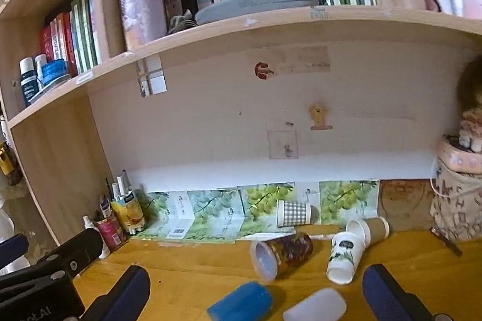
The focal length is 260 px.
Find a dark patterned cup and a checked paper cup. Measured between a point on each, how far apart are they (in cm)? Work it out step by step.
Dark patterned cup: at (281, 252), depth ≈ 47.6 cm
Checked paper cup: at (295, 213), depth ≈ 62.4 cm
Offset across the image ≈ 7.7 cm
Depth offset = 62.4 - 47.6 = 14.8 cm
Distance = √(offset across the image² + depth offset²) = √(7.7² + 14.8²) = 16.7 cm
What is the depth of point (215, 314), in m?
0.376
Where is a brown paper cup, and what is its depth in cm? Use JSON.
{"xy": [372, 230], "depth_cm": 50.5}
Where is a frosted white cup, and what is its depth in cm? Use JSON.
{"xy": [313, 313], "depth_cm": 35.8}
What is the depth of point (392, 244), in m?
0.524
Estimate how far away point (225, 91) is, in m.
0.560
